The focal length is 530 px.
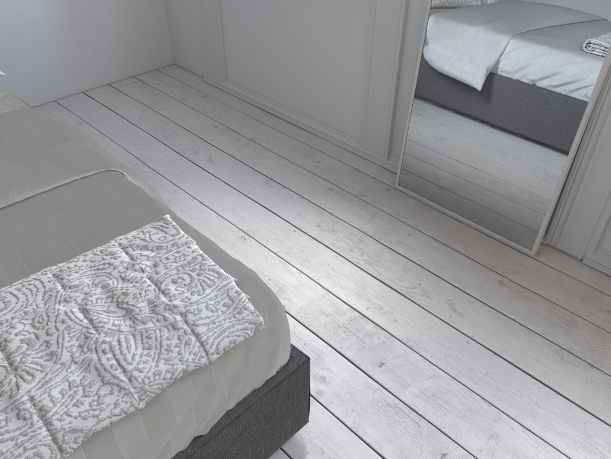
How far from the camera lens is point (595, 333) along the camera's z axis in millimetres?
1737

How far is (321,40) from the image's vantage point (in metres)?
2.52

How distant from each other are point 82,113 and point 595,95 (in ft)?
8.33

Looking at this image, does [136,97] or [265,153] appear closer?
[265,153]

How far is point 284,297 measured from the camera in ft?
6.08

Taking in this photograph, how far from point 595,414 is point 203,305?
119cm

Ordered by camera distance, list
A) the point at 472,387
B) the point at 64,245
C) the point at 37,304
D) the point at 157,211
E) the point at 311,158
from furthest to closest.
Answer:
the point at 311,158 > the point at 472,387 > the point at 157,211 > the point at 64,245 > the point at 37,304

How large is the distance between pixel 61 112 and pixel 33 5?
0.56m

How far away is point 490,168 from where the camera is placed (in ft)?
6.66

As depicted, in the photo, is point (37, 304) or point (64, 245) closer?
point (37, 304)

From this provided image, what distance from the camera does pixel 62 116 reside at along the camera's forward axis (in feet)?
9.65

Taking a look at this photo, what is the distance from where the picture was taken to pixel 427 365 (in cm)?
163

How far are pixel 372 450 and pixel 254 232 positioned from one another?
1007 mm

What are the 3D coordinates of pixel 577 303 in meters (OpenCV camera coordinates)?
(0.95, 0.26, 1.84)

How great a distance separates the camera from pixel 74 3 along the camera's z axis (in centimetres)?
295

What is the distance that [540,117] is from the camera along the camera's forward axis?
182cm

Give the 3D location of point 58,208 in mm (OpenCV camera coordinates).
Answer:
(-628, -48, 1343)

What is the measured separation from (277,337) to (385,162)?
1554 mm

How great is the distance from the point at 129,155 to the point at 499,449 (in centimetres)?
206

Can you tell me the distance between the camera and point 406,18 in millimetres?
2135

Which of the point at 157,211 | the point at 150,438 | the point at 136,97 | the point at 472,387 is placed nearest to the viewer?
the point at 150,438

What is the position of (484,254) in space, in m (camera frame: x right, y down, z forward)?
(0.69, 0.10, 2.04)

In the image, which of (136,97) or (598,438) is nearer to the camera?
(598,438)
